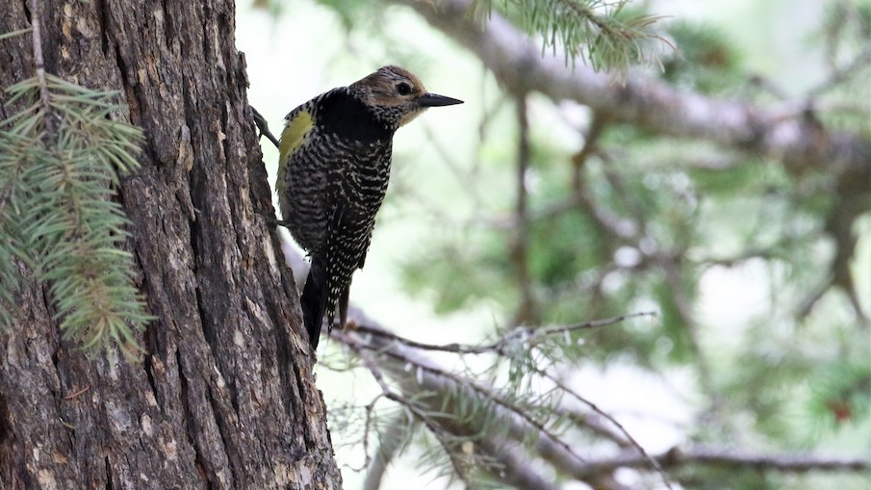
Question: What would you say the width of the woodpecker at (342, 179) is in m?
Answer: 0.083 m

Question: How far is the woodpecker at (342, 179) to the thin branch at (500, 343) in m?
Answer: 0.245 m

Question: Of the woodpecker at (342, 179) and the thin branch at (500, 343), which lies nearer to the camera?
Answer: the thin branch

